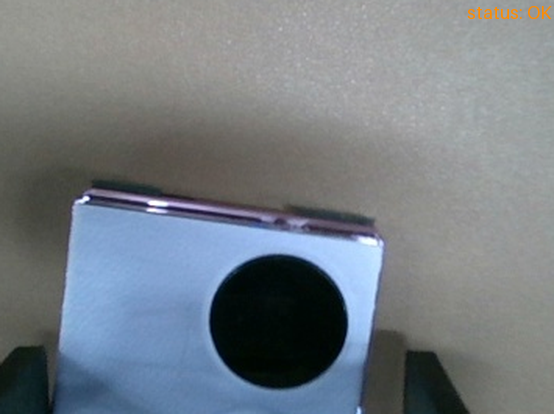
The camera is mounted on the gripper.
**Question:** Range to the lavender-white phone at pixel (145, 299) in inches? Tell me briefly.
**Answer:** Approximately 5.7 in.

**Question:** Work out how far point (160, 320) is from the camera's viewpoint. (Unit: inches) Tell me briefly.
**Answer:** Maybe 5.7 in.

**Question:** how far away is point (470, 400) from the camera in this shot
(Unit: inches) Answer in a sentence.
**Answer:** Point (470, 400) sits about 6.6 in away.

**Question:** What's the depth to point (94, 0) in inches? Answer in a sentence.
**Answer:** It's roughly 5.9 in from the lens.

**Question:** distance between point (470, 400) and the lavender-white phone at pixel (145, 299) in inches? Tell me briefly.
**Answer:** Approximately 3.6 in.

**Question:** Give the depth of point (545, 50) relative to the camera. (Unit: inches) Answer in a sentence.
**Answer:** That's 6.0 in.

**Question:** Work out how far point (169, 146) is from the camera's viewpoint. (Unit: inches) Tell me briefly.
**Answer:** 6.2 in, roughly.

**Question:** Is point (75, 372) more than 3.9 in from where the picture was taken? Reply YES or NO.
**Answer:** YES

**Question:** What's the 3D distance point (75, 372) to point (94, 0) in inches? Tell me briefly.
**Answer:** Looks like 3.6 in.

